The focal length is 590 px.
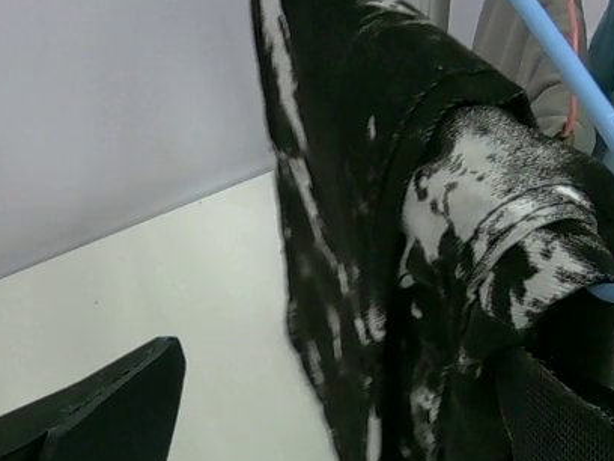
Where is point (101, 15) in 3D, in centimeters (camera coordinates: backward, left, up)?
(-51.5, 17.3, 18.0)

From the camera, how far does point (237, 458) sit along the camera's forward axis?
0.448 meters

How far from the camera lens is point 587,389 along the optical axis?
100 mm

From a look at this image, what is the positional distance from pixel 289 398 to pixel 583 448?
405 mm

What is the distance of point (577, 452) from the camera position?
3.67 inches

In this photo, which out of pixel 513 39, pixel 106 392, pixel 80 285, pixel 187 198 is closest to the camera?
pixel 106 392

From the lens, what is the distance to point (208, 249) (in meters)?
0.605

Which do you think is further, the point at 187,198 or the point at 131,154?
the point at 187,198

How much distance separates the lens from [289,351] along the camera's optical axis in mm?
508

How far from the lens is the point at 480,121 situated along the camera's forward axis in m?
0.142

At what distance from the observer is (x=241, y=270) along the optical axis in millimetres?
579

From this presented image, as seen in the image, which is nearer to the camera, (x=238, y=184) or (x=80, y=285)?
(x=80, y=285)

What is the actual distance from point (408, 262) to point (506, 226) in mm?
37

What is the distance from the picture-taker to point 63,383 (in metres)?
0.520

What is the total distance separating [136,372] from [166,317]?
45.2cm

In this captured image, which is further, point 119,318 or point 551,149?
point 119,318

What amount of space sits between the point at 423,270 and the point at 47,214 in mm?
552

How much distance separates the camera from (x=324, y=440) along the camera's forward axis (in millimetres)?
448

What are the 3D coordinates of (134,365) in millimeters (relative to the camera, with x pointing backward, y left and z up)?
(-121, 35, -28)

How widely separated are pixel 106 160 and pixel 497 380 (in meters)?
0.534

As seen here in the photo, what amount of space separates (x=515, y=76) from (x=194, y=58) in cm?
30.0

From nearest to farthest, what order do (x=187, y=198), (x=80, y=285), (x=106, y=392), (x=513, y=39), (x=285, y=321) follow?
(x=106, y=392)
(x=513, y=39)
(x=285, y=321)
(x=80, y=285)
(x=187, y=198)

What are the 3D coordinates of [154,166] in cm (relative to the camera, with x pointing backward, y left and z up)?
(-63.0, 16.0, 6.6)
